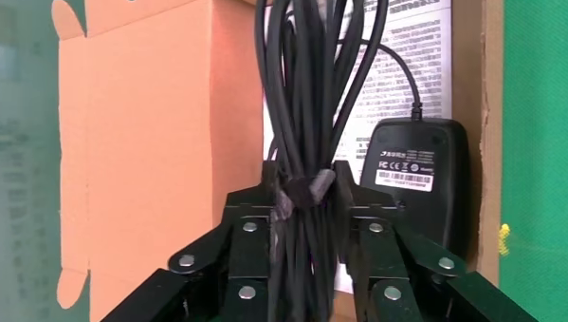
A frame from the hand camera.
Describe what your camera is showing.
My black gripper is around a tied bundle of black cable above an open cardboard box, which holds a printed sheet and a labelled black device with a cord.

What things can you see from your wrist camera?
I can see my black gripper jaws, a bundle of black cable, an open cardboard box, a black device with a label, a printed sheet of paper and a green surface.

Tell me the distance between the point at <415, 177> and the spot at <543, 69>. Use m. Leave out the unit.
0.074

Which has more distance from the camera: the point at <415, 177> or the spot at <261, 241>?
point at <415, 177>

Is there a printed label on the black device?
Yes, the black device has a label with white printing and a barcode.

